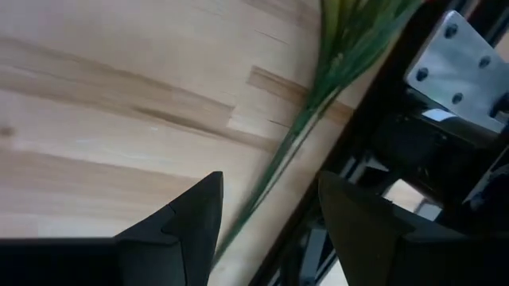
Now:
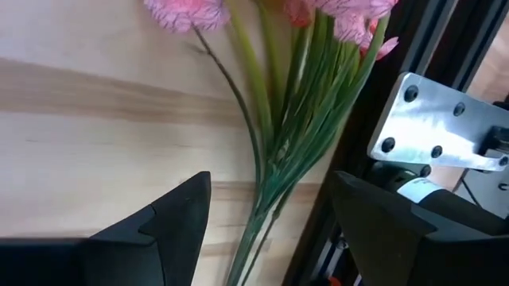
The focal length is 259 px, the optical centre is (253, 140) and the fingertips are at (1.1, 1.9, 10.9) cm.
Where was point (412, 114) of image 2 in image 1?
[447, 52]
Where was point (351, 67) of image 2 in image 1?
out of view
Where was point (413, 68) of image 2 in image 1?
[459, 8]
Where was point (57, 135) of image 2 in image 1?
out of view
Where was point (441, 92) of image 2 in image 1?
[474, 40]
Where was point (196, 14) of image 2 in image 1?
out of view
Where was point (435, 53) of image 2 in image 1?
[480, 2]
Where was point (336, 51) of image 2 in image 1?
out of view
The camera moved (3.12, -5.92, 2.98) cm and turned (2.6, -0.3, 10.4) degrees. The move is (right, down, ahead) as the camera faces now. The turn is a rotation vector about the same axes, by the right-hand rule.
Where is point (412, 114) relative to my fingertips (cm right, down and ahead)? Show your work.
Match in image 1: (447, 52)
Lens distortion: small
With the camera's turn undone = (447, 52) rotated by (-2.6, 0.3, -10.4) degrees = (428, 32)
Parallax in y = 32 - 114 = -82 px
Pixels from centre = 32 - 140 = -108 px
Depth = (focal length × move down - pixels from centre × move ahead) / parallax = (259 × (-5.92) - (-108) × 2.98) / (-82) = (-1533.28 - (-321.84)) / (-82) = -1211.44 / (-82) = 14.8 cm
Right of the camera = (x - centre x) × depth / focal length = (412 - 253) × 14.8 / 259 = 9.1 cm
Down from the camera = (y - centre y) × depth / focal length = (114 - 140) × 14.8 / 259 = -1.5 cm
Offset = (right, down, depth) - fingertips = (9.1, -1.5, 14.8) - (1.1, 1.9, 10.9) = (8.0, -3.4, 3.9) cm
Between the fingers? no
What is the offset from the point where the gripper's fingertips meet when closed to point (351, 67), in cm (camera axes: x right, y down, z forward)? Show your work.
Match in image 1: out of view, so can't triangulate
Estimated depth ≈ 11.5 cm
Right of the camera = (x - centre x) × depth / focal length = (351 - 253) × 11.5 / 259 = 4.4 cm
Down from the camera = (y - centre y) × depth / focal length = (67 - 140) × 11.5 / 259 = -3.2 cm
Offset = (right, down, depth) - fingertips = (4.4, -3.2, 11.5) - (1.1, 1.9, 10.9) = (3.3, -5.1, 0.6) cm
Between the fingers? no
